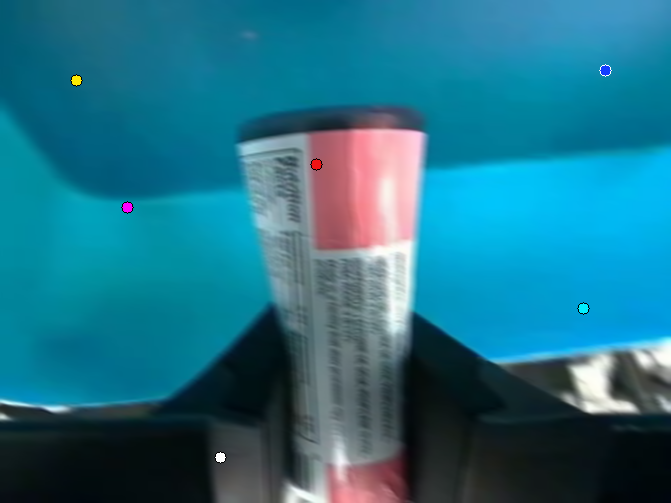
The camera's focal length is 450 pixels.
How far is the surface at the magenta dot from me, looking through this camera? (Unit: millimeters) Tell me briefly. 154 millimetres, roughly.
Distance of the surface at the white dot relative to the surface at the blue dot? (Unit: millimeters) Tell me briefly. roughly 148 millimetres
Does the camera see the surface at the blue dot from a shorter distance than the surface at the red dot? No.
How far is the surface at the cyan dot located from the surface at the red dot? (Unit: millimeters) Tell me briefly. The distance is about 117 millimetres.
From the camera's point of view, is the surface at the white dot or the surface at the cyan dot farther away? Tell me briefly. The more distant is the surface at the cyan dot.
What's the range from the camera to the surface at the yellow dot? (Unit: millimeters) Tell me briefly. I'd estimate 110 millimetres.
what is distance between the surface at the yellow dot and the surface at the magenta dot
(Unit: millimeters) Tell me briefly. 53 millimetres or so.
